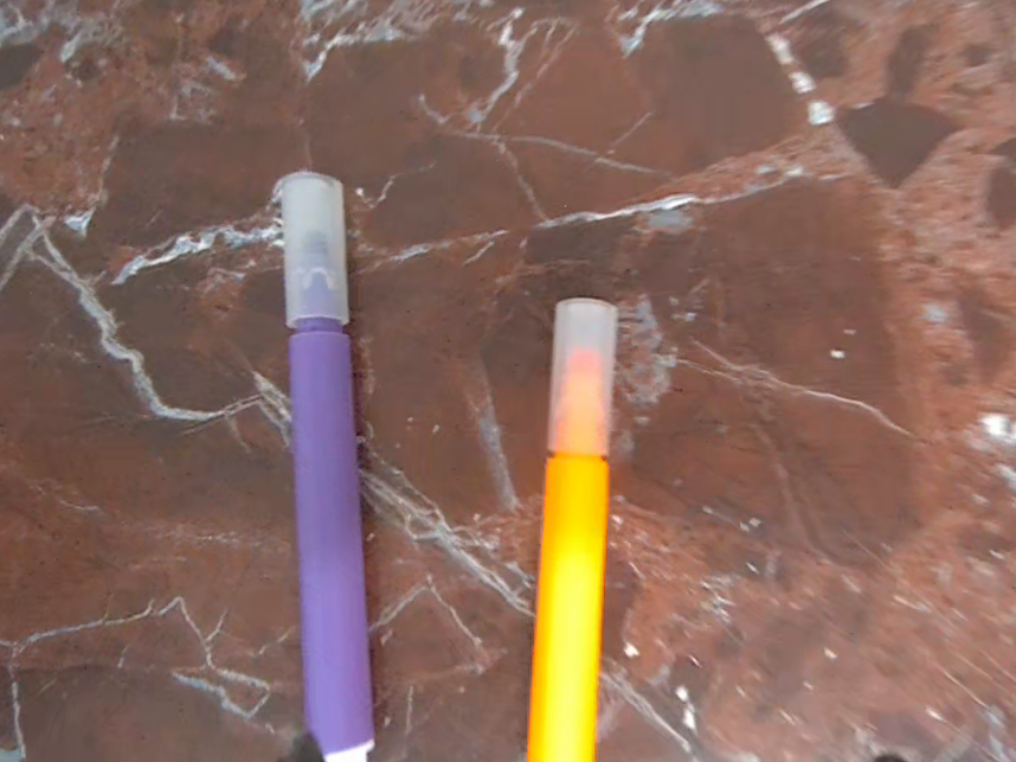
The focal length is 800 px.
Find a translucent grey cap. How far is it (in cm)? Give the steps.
Pixel: (304, 192)
Opposite edges: (308, 172), (319, 318)
Size in pixels = √((319 − 308)² + (318 − 172)²) = 146 px
Actual size ≈ 3.6 cm
Distance from the camera = focal length × actual size ÷ size in pixels = 800 × 3.6 ÷ 146 = 19.7 cm
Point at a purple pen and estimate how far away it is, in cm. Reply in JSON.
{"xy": [328, 513], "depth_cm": 19.1}
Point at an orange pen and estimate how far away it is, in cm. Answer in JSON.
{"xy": [573, 548], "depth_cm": 18.6}
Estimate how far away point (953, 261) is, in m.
0.209
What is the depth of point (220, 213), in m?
0.216
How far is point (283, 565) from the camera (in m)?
0.201
